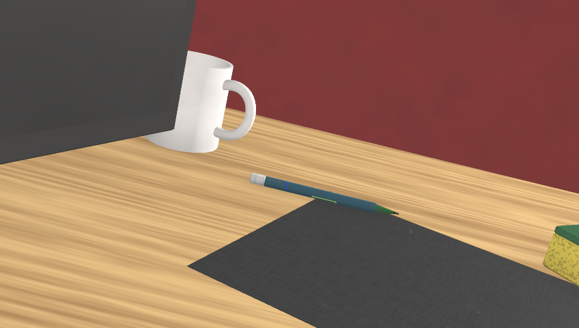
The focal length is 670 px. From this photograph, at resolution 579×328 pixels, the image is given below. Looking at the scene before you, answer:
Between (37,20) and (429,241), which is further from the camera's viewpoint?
(429,241)

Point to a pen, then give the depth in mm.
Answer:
[318, 194], 584 mm

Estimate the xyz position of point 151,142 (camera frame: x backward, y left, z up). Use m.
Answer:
(-0.639, 0.132, 0.021)

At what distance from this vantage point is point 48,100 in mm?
271

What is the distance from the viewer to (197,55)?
0.68 m

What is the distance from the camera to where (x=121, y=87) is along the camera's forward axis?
0.31 meters

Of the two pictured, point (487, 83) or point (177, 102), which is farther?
point (487, 83)

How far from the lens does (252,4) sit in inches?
36.21

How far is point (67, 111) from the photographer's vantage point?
282 millimetres

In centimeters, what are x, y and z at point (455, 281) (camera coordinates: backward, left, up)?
(-48.8, -12.2, -8.6)

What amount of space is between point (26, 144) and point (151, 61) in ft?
0.25

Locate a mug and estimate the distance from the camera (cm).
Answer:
[205,106], 62.6 cm

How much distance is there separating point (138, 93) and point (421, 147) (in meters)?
0.68

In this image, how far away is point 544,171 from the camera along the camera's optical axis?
0.94m

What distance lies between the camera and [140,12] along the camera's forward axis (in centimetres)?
30.2

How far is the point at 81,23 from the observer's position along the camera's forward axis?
0.896 feet

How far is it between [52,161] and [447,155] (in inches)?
22.97

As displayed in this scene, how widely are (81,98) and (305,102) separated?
0.67m

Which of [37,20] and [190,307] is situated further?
[190,307]
